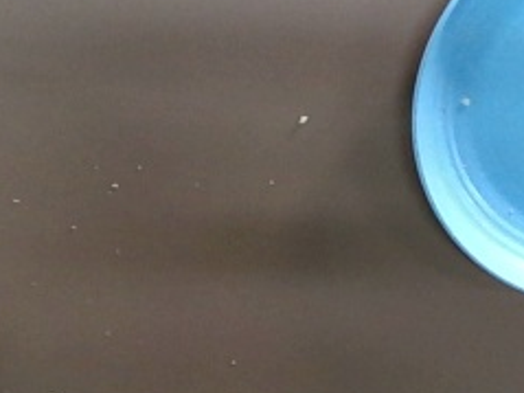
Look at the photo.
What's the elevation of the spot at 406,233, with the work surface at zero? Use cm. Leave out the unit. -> 0
